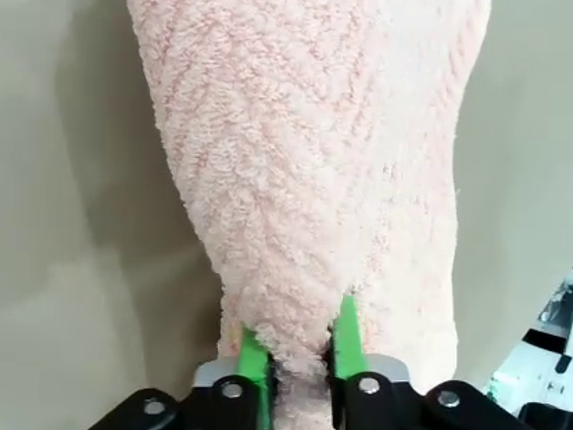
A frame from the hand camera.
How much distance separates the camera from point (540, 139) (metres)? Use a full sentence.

From the viewpoint of this photo, point (540, 139) is 0.563 metres away.

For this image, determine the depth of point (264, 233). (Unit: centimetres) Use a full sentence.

The depth of point (264, 233) is 13.1 centimetres.

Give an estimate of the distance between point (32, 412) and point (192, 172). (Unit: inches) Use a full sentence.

The distance of point (32, 412) from point (192, 172) is about 4.5 inches.

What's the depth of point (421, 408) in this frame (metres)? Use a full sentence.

From the viewpoint of this photo, point (421, 408) is 0.104 metres away.

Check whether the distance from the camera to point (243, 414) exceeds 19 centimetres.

No.

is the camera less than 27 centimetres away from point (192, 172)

Yes.

